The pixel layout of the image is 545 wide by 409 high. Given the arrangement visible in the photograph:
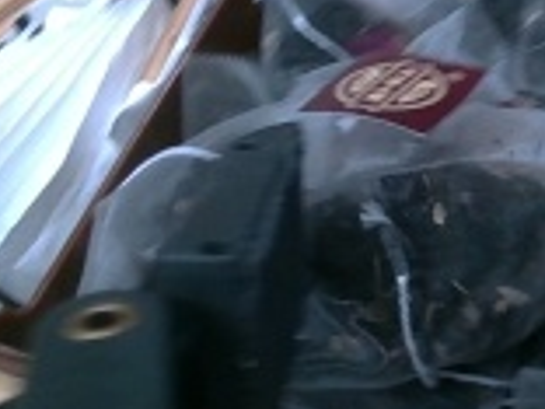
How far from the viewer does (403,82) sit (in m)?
0.11

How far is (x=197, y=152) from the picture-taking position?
0.13 meters

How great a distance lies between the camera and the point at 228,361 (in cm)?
7.2

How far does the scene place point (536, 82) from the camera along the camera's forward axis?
0.437 feet

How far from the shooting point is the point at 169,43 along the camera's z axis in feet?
0.48

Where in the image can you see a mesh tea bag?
[438,242]

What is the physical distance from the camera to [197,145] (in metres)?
0.13

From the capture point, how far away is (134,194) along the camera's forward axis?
128mm

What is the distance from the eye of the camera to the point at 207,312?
71mm
